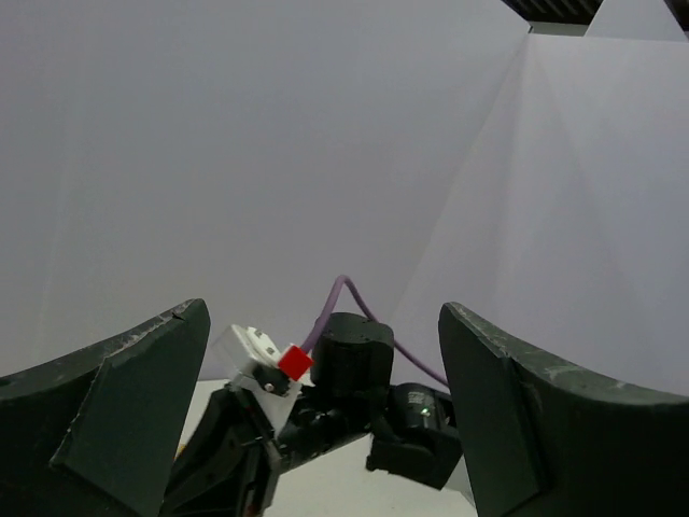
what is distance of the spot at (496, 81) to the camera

96.8 centimetres

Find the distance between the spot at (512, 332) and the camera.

91.1 centimetres

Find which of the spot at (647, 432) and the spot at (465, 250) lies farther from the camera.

the spot at (465, 250)

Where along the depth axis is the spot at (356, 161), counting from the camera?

87.5 centimetres

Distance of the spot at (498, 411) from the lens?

9.4 centimetres

